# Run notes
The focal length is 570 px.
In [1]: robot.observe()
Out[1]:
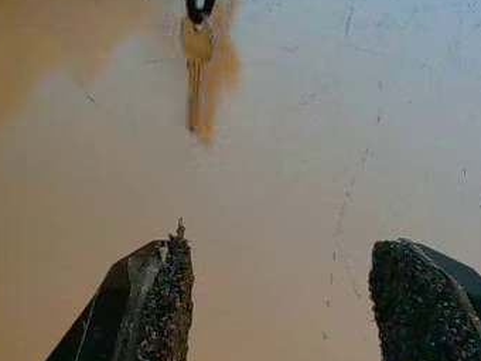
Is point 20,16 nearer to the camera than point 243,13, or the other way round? point 243,13
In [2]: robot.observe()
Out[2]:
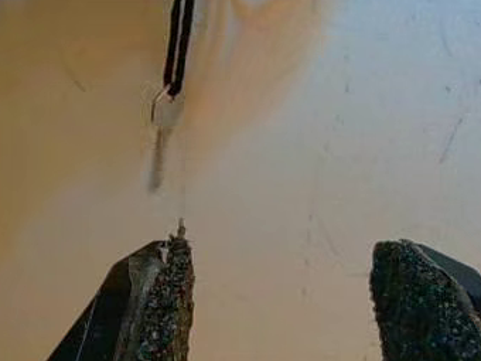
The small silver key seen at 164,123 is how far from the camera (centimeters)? 28.1 centimeters
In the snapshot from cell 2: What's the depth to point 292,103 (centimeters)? 26.0 centimeters
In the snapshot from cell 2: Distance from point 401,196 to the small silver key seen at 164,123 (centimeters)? 11.6 centimeters
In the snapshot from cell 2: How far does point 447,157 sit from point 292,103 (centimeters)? 7.1 centimeters
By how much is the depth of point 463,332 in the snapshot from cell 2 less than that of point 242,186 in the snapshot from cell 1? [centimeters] 17.8 centimeters
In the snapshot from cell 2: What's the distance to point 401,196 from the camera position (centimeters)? 25.8 centimeters
